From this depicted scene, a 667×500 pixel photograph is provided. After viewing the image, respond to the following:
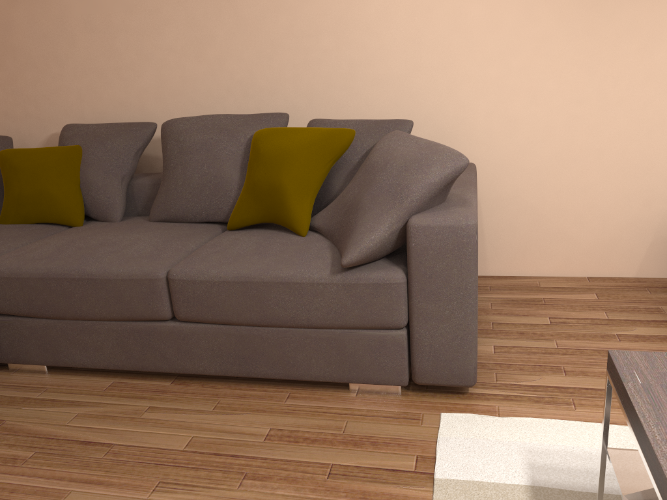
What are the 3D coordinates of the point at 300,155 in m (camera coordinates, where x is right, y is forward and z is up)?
(-0.15, 2.70, 0.44)

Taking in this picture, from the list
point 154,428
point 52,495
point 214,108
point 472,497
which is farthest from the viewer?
point 214,108

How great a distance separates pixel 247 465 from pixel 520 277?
220 centimetres

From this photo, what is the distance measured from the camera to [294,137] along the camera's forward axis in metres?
2.81

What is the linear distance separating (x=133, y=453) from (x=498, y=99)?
260 centimetres

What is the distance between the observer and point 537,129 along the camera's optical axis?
330 cm

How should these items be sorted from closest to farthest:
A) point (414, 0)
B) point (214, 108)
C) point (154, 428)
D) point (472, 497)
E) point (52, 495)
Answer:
point (472, 497)
point (52, 495)
point (154, 428)
point (414, 0)
point (214, 108)

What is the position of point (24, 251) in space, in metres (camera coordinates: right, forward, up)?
(-1.52, 2.84, -0.01)

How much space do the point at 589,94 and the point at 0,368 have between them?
3416mm

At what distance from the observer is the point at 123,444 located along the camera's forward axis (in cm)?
221

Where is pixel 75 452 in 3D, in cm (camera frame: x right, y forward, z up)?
(-98, 219, -77)

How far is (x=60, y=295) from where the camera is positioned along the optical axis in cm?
260

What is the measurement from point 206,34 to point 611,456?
3.15 m

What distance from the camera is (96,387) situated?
8.68 feet

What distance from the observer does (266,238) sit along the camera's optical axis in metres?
2.71

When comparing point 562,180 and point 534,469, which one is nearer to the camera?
point 534,469

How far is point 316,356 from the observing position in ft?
7.90

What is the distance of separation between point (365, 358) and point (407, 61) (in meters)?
1.85

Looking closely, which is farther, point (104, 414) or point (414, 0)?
point (414, 0)

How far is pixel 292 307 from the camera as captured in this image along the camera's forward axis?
92.6 inches

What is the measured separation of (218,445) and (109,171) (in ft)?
6.30

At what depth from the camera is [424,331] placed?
7.43ft

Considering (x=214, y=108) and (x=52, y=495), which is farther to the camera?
(x=214, y=108)
